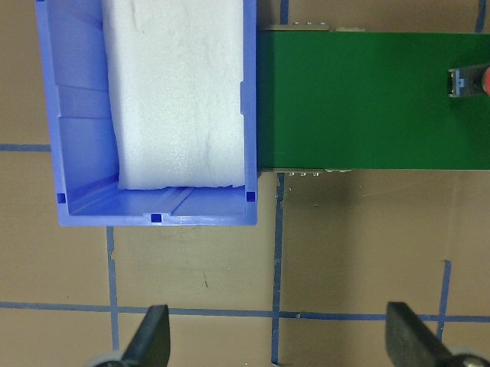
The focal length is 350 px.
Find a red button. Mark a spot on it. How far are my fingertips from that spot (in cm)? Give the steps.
Where the fingertips would meet: pixel (274, 312), depth ≈ 16.0 cm
Red button: pixel (471, 82), depth ≈ 36.2 cm
Ahead = object depth - fingertip depth = 36.2 - 16.0 = 20.2 cm
Right of the fingertips ≈ 21.7 cm
Down from the fingertips ≈ -16.2 cm
Total distance = sqrt(ahead^2 + right^2 + down^2) = sqrt(20.2^2 + 21.7^2 + (-16.2)^2) = 33.8 cm
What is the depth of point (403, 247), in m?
0.498
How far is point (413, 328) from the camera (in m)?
0.122
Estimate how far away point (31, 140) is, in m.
0.486
